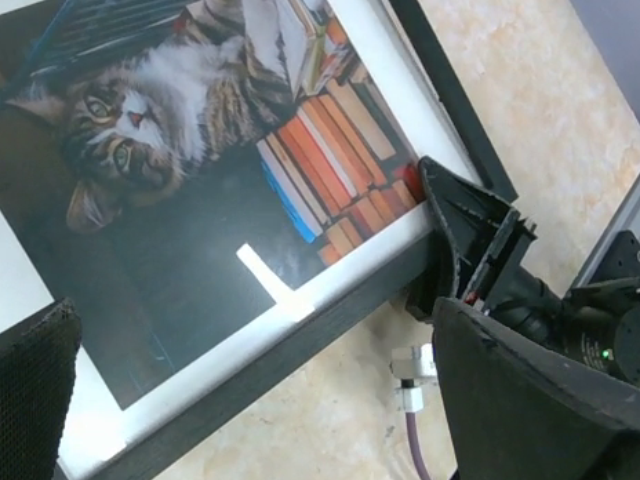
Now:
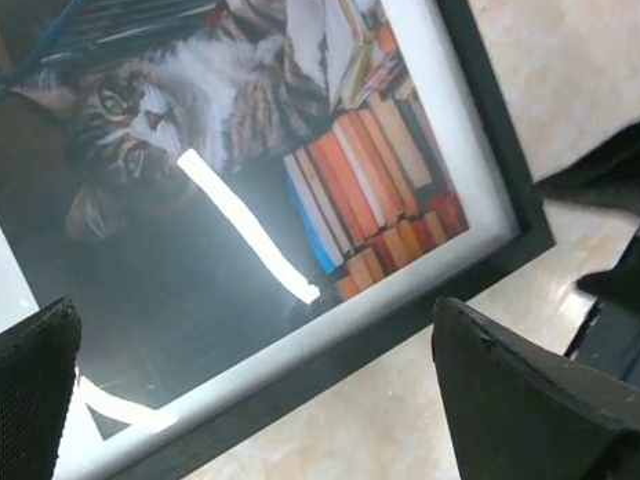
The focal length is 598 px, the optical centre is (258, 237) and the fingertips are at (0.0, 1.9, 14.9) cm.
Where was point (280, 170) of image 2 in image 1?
[254, 154]
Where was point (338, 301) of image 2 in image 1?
[322, 267]
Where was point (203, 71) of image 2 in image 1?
[175, 73]
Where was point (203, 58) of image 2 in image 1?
[174, 62]
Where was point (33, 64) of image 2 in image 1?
[24, 78]
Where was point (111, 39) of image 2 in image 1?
[90, 51]
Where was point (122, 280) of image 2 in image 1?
[121, 264]
